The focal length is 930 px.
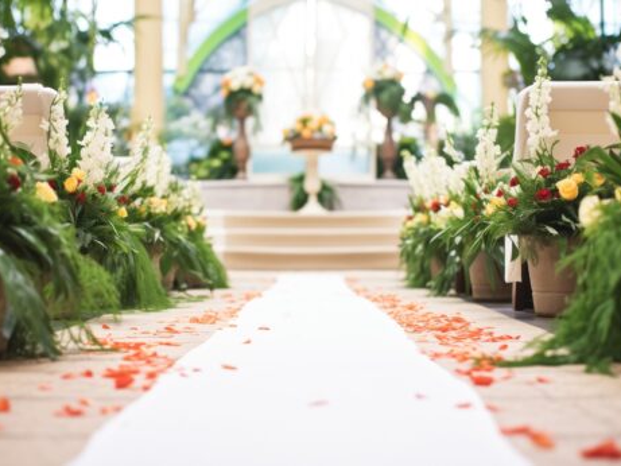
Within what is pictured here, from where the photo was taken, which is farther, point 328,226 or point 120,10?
point 120,10

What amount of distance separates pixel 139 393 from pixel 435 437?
2.39ft

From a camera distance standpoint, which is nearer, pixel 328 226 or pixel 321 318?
pixel 321 318

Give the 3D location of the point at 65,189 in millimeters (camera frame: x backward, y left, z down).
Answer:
(-3565, 941, -168)

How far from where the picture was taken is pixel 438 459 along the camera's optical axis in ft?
4.90

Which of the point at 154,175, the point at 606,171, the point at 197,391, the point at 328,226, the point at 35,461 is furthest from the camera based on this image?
the point at 328,226

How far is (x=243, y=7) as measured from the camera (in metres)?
16.0

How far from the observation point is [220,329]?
351 centimetres

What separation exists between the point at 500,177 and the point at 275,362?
7.87 ft

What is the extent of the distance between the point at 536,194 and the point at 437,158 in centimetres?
268

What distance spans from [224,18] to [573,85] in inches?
503

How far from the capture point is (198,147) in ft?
47.8

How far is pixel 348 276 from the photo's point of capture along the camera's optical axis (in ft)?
26.7

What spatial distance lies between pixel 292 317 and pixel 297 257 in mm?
5506

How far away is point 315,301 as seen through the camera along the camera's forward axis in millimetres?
5172

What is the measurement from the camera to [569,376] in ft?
7.41

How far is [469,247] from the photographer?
4475 mm

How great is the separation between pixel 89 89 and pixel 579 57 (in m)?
7.24

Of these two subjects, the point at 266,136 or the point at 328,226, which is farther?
the point at 266,136

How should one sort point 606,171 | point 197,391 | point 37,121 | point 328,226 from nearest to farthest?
point 197,391
point 606,171
point 37,121
point 328,226

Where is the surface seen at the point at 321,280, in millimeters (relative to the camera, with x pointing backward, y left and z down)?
(-7387, -86, 380)

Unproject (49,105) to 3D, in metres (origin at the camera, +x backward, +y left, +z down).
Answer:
(-3.82, 1.08, -0.52)

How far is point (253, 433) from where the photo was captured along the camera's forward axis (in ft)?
5.56
